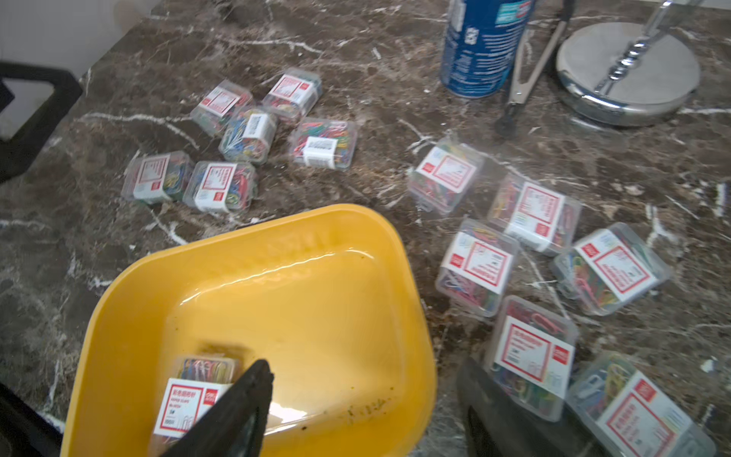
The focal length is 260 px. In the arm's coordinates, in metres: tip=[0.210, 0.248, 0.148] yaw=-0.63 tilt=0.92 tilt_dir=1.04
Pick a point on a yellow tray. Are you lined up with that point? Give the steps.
Yellow tray: at (295, 289)
Where the gripper would land if lowered vertically: (386, 366)
Error right in the image ≈ -0.087 m
Error up in the image ≈ 0.062 m
Image right, in the arm's axes = (cos(yaw), sin(yaw)) = (cos(-0.63), sin(-0.63)) = (0.808, -0.589)
Image up, in the arm's axes = (-sin(yaw), cos(yaw)) = (0.589, 0.808)
Move = error right × image right + error up × image up = -0.087 × (0.808, -0.589) + 0.062 × (0.589, 0.808) = (-0.034, 0.101) m
Target = tip + move = (0.210, 0.248) + (-0.034, 0.101) = (0.176, 0.349) m
Distance to move = √((-0.034)² + 0.101²) = 0.107 m
Lined up (within 0.02 m)? 0.107 ≥ 0.02, so no
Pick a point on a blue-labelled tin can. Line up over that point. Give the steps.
Blue-labelled tin can: at (486, 26)
Where the gripper would land if lowered vertically: (386, 366)
Error right in the image ≈ 0.112 m
Error up in the image ≈ 0.282 m
Image right, in the arm's axes = (cos(yaw), sin(yaw)) = (cos(-0.63), sin(-0.63)) = (0.808, -0.589)
Image up, in the arm's axes = (-sin(yaw), cos(yaw)) = (0.589, 0.808)
Move = error right × image right + error up × image up = 0.112 × (0.808, -0.589) + 0.282 × (0.589, 0.808) = (0.257, 0.162) m
Target = tip + move = (0.210, 0.248) + (0.257, 0.162) = (0.467, 0.410) m
Distance to move = √(0.257² + 0.162²) = 0.304 m
Lined up before the move (within 0.02 m)? 0.304 ≥ 0.02, so no
